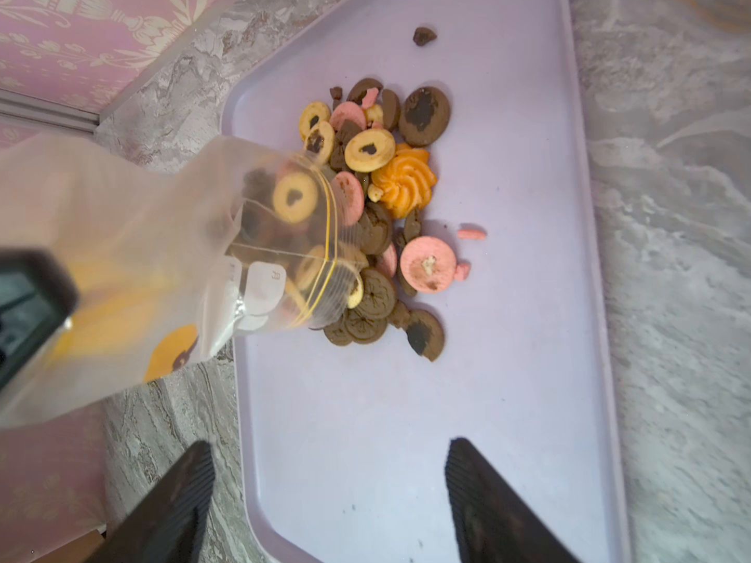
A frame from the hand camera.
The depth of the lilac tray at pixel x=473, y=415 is 7.5 in.
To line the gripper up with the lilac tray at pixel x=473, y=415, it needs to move 3.1 in to the right.
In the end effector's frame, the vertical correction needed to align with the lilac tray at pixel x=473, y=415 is 2.7 in down.
